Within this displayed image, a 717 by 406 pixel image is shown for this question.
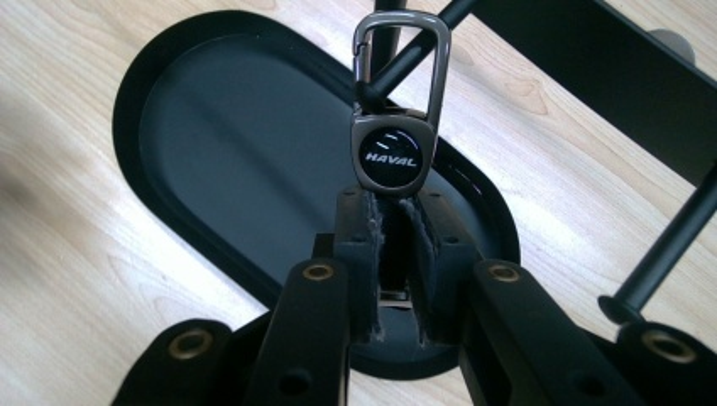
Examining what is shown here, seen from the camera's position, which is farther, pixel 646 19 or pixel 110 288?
pixel 646 19

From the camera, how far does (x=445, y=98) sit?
0.274m

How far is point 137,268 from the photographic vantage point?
26.1 centimetres

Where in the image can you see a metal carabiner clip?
[403, 54]

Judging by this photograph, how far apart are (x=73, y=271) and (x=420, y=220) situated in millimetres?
281

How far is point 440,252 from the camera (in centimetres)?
7.6

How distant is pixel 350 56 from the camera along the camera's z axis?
0.276m

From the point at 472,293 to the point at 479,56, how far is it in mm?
252

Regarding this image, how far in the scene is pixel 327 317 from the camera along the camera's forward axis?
0.061 metres

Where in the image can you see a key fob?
[389, 154]

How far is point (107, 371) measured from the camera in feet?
0.836

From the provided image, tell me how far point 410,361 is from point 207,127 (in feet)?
0.724

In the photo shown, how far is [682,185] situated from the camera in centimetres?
27.2

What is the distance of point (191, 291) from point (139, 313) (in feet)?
0.131

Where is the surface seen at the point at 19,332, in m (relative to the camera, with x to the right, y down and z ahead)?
(-0.238, 0.091, 0.257)

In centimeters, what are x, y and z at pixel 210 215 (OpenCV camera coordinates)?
(-10.5, 0.9, 26.3)

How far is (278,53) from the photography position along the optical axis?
26.9 centimetres

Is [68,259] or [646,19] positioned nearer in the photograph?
[68,259]
